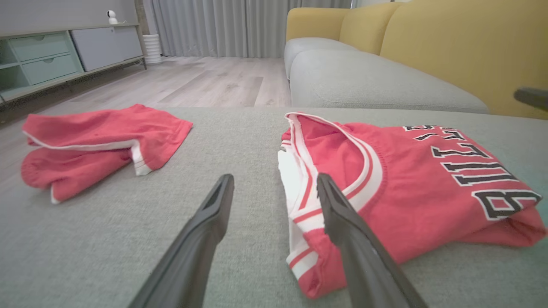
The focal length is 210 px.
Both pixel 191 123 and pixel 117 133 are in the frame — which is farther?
pixel 191 123

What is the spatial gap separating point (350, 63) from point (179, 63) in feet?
8.868

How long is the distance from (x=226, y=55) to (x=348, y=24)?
2.037 metres

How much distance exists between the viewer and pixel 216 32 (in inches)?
127.41

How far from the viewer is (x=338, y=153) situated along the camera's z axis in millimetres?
208

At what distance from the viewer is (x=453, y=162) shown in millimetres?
186

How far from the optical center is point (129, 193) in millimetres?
210

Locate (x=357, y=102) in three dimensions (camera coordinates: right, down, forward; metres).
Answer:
(0.235, -0.172, 0.587)

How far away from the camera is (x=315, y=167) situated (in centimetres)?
20.1

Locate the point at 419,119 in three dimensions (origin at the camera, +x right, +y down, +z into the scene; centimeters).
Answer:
(25.5, -7.8, 36.1)

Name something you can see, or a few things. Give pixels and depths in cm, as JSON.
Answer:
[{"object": "shorts", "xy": [94, 145], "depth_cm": 21.8}, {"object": "garment", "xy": [398, 188], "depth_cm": 16.6}]

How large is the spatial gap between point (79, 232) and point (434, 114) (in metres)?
0.545

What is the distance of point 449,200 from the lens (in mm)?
158

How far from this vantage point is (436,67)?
88.8 centimetres

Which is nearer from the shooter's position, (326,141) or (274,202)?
(274,202)

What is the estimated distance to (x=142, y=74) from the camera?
231.0 centimetres

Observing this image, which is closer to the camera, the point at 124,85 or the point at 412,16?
the point at 412,16

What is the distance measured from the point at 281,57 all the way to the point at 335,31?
1.180 meters
